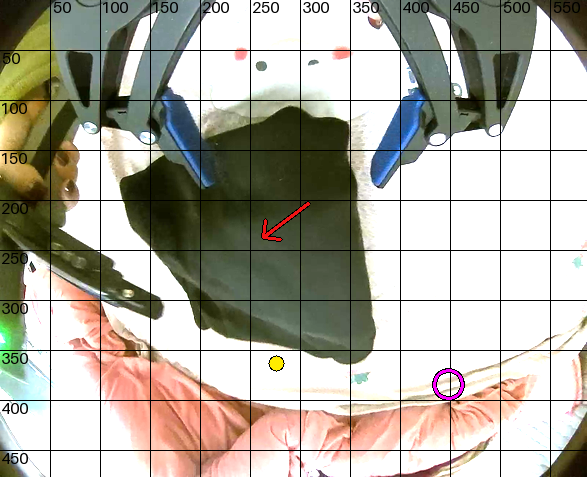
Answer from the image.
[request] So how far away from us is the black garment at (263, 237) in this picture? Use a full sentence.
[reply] Measured from the camera, the black garment at (263, 237) is 12.4 cm away.
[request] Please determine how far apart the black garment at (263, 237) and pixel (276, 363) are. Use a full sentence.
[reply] The black garment at (263, 237) and pixel (276, 363) sit about 29.8 cm from each other.
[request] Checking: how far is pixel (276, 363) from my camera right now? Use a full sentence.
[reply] From the look of it, pixel (276, 363) is 34.1 cm from the camera.
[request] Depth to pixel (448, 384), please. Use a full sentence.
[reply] Pixel (448, 384) has a depth from the camera of 30.1 cm.
